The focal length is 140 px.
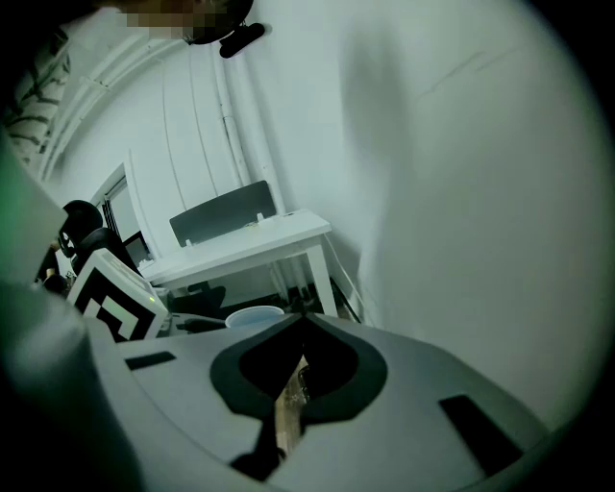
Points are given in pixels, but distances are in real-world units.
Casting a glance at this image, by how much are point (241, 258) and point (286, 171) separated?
2.617ft

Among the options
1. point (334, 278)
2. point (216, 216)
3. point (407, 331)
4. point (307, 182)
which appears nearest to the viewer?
point (407, 331)

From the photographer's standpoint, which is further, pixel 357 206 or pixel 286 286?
pixel 286 286

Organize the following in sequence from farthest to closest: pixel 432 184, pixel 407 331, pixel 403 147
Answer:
pixel 407 331 > pixel 403 147 > pixel 432 184

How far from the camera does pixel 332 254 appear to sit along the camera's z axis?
1039 mm

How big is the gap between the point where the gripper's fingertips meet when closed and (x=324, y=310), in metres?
0.501

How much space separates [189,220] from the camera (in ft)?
2.787

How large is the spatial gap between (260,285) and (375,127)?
4.186ft

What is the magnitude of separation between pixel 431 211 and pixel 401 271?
0.191 m

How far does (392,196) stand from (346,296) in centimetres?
85.2

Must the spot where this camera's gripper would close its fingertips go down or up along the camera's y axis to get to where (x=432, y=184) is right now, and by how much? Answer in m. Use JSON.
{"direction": "up", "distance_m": 0.153}

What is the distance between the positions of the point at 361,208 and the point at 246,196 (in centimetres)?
72.7

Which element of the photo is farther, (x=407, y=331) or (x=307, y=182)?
(x=307, y=182)

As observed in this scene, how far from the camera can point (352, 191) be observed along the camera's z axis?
0.477m

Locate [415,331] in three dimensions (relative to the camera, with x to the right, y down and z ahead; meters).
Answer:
(0.307, 0.243, 0.322)

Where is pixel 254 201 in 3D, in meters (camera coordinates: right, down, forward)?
(-0.340, -0.283, 0.885)

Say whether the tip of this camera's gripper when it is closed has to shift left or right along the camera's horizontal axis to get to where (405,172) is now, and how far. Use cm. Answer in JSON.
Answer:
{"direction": "right", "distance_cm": 19.6}

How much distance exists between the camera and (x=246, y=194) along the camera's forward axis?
33.96 inches

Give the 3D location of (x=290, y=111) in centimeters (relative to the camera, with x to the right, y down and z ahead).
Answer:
(-11.4, -92.2, 79.6)

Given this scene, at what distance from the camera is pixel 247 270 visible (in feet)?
3.770

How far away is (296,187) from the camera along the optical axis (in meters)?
1.018

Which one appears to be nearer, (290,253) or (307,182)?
(290,253)

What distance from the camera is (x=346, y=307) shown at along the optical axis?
1036 millimetres

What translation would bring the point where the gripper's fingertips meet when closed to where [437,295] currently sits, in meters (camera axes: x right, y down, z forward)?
(0.277, 0.051, 0.127)

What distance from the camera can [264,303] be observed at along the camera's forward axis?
1286 mm

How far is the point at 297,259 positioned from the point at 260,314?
92.5cm

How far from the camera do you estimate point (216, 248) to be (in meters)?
0.549
